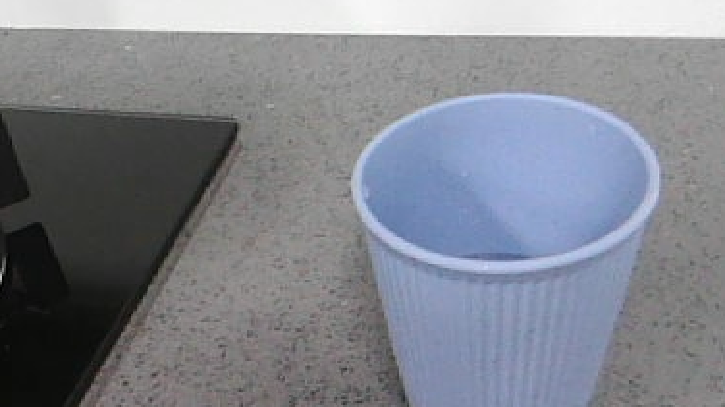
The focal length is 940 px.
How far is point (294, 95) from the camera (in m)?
0.521
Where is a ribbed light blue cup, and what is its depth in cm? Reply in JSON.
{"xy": [504, 205], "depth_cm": 31.1}
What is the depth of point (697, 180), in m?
0.419
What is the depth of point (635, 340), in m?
0.356
